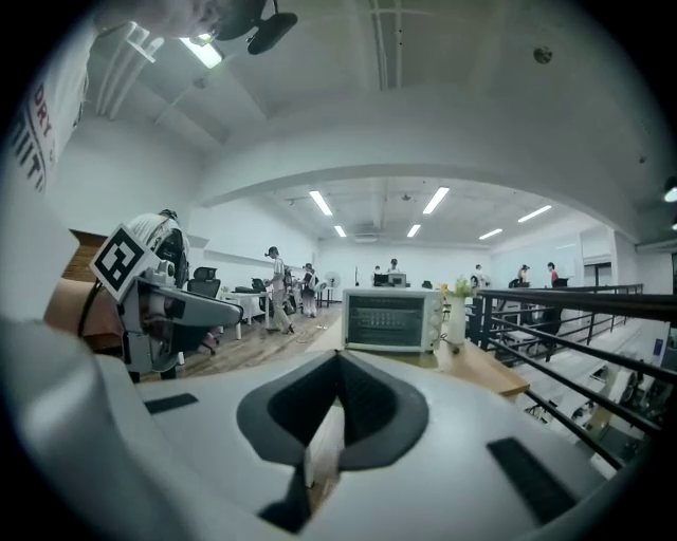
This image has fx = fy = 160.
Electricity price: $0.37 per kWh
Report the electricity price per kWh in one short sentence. The electricity price is $0.37 per kWh.
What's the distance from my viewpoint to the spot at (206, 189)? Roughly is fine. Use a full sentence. The estimated depth of the spot at (206, 189) from the camera is 1.8m.
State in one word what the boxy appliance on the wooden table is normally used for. Cooking
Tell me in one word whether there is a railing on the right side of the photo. Yes
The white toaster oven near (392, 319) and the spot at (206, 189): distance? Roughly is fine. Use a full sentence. Taking depth into account, the white toaster oven near (392, 319) and the spot at (206, 189) are 2.9m apart.
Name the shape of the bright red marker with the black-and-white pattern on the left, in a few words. It's square, but not red.
